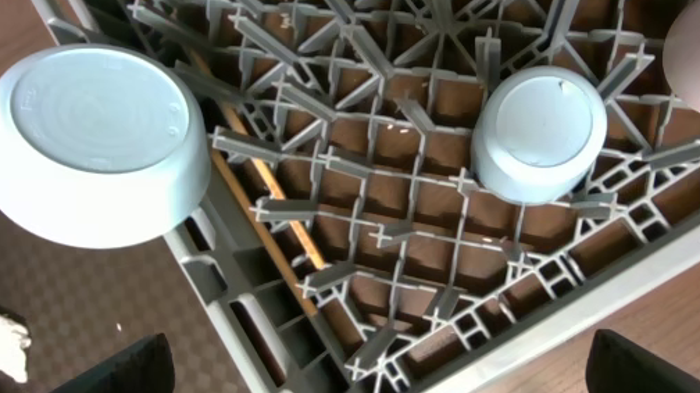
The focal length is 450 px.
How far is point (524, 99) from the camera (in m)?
0.21
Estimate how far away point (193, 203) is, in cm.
27.4
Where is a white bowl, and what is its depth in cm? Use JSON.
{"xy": [96, 165], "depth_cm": 22.1}
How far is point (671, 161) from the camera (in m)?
0.26
